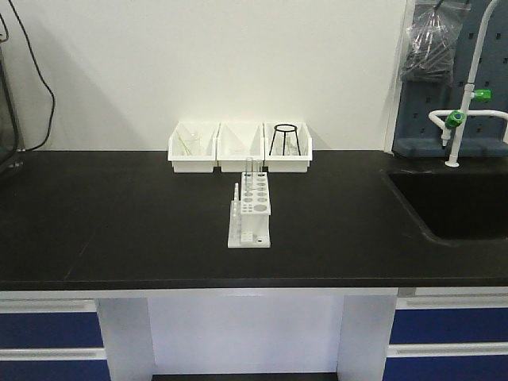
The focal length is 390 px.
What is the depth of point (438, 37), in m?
1.292
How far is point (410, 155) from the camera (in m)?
1.409
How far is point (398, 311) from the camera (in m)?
0.909
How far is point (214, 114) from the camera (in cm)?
144.7
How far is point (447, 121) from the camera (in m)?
1.102
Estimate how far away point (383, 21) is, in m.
1.323
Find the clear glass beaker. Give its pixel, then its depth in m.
(190, 133), 1.451 m
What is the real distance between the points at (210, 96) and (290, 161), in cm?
39.3
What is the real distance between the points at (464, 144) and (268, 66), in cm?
76.9
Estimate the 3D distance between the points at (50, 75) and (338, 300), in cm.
128.6
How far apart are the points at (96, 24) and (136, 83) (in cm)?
22.6
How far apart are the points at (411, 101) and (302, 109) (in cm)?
39.2
